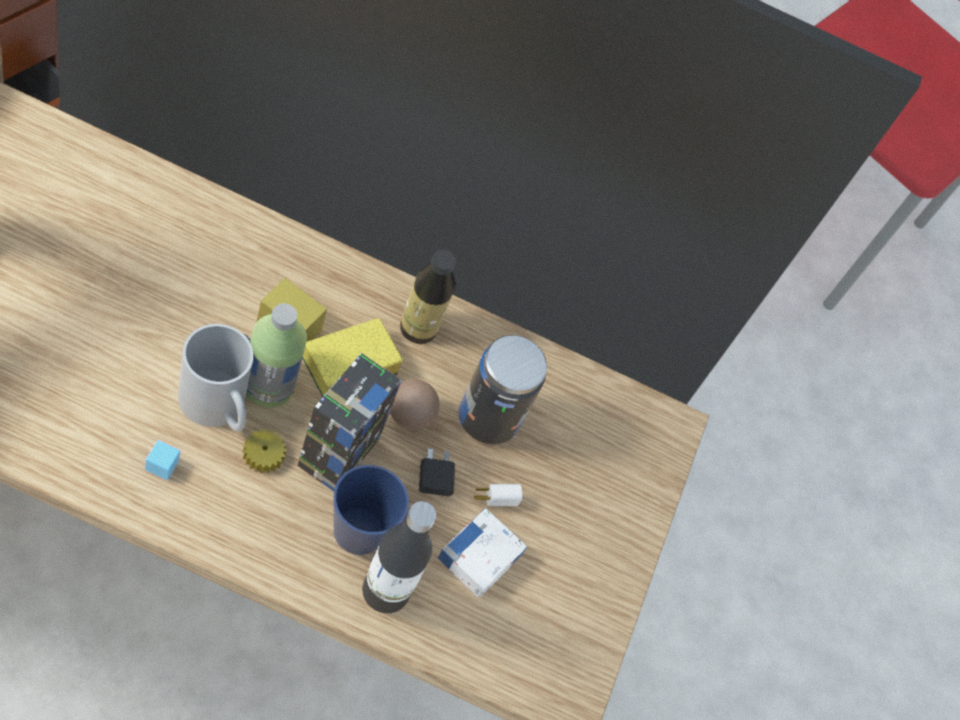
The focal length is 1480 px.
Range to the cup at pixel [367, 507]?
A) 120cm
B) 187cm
B
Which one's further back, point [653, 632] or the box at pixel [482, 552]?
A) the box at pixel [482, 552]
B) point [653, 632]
B
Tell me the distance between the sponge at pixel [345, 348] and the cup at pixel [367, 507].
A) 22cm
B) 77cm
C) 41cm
A
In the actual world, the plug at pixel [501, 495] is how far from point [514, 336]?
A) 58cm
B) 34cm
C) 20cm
C
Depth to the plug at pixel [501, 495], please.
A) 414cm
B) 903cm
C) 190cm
C
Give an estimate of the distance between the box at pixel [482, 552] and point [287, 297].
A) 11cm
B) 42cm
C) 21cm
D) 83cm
B
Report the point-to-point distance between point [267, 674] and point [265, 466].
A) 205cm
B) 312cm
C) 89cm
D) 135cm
C
